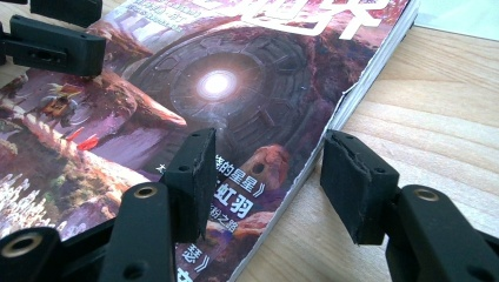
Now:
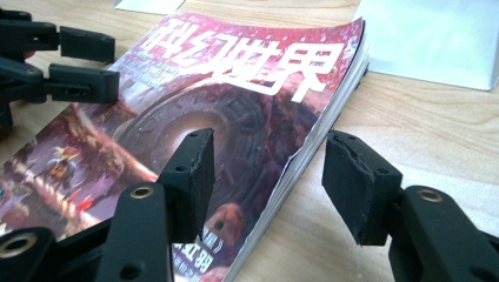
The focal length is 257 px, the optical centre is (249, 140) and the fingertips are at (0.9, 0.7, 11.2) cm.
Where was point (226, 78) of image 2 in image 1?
[257, 21]
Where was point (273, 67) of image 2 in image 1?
[314, 9]
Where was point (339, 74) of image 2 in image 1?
[398, 7]
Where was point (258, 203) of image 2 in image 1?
[306, 143]
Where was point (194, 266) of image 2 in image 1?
[230, 210]
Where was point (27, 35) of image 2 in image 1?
out of view
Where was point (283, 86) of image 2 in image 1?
[327, 26]
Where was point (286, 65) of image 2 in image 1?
[330, 6]
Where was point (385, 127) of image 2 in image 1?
[447, 83]
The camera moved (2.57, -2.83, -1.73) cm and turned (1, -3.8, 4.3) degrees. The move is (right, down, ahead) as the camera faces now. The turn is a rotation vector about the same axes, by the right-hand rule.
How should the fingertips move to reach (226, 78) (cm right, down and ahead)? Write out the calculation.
Same point in image 1: (257, 21)
Lens distortion: small
With the camera's turn undone = (257, 21) rotated by (-1, 3.8, -4.3) degrees = (265, 25)
Parallax in y = 25 − 78 = -53 px
Pixels from centre = 25 − 140 = -115 px
Depth = (focal length × move down − pixels from centre × move ahead) / parallax = (257 × (-2.83) − (-115) × (-1.73)) / (-53) = (-727.31 − 198.95) / (-53) = -926.26 / (-53) = 17.5 cm
Right of the camera = (x − centre x) × depth / focal length = (226 − 249) × 17.5 / 257 = -1.6 cm
Down from the camera = (y − centre y) × depth / focal length = (78 − 140) × 17.5 / 257 = -4.2 cm
Offset = (right, down, depth) − fingertips = (-1.6, -4.2, 17.5) − (0.9, 0.7, 11.2) = (-2.5, -4.9, 6.3) cm
Would closing now pinch that exact spot? no
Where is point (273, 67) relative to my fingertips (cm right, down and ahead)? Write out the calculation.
Same point in image 1: (314, 9)
Lens distortion: small
With the camera's turn undone = (314, 9) rotated by (-1, 3.8, -4.3) degrees = (322, 7)
Parallax in y = 7 − 67 = -60 px
Pixels from centre = 7 − 140 = -133 px
Depth = (focal length × move down − pixels from centre × move ahead) / parallax = (257 × (-2.83) − (-133) × (-1.73)) / (-60) = (-727.31 − 230.09) / (-60) = -957.4 / (-60) = 16.0 cm
Right of the camera = (x − centre x) × depth / focal length = (273 − 249) × 16.0 / 257 = 1.5 cm
Down from the camera = (y − centre y) × depth / focal length = (67 − 140) × 16.0 / 257 = -4.5 cm
Offset = (right, down, depth) − fingertips = (1.5, -4.5, 16.0) − (0.9, 0.7, 11.2) = (0.6, -5.2, 4.8) cm
Would closing now pinch that exact spot? no
